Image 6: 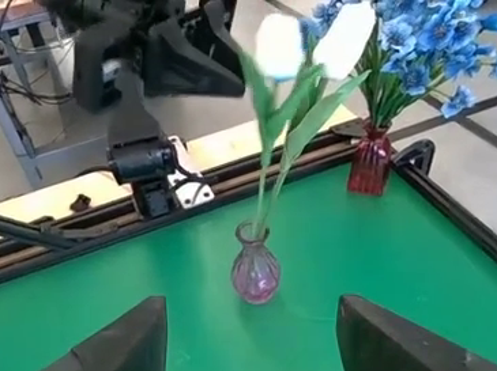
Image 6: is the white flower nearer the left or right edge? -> right
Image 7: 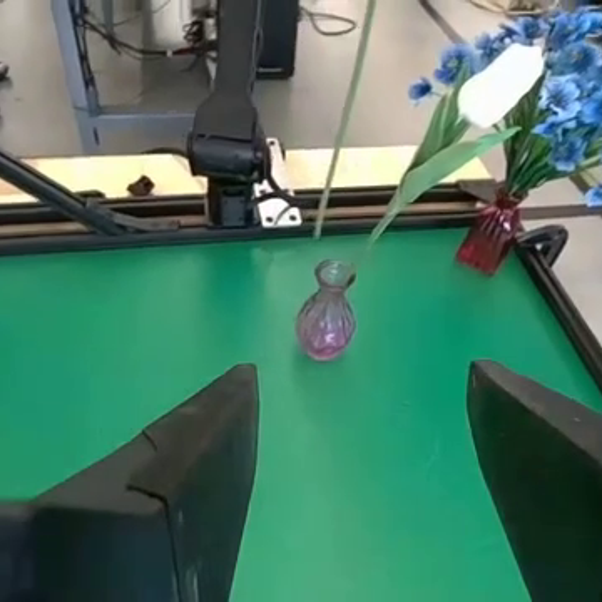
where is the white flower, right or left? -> right
